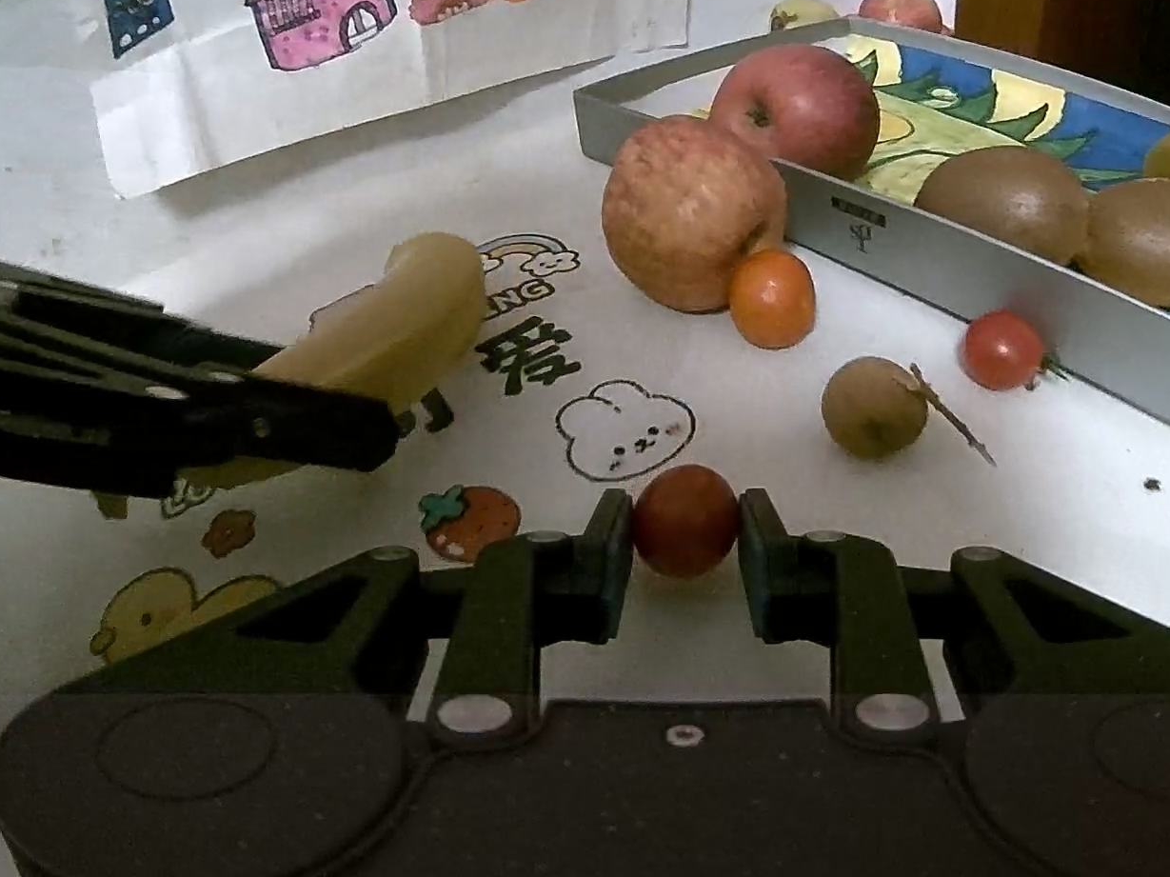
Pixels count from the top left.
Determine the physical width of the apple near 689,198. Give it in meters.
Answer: Approximately 0.054 meters.
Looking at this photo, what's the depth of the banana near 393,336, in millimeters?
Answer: Around 179 millimeters.
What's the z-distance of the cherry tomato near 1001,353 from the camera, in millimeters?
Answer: 205 millimeters from the camera.
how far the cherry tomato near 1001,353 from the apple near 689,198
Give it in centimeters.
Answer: Best guess: 10.9 centimeters.
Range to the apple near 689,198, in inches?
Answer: Its depth is about 8.6 inches.
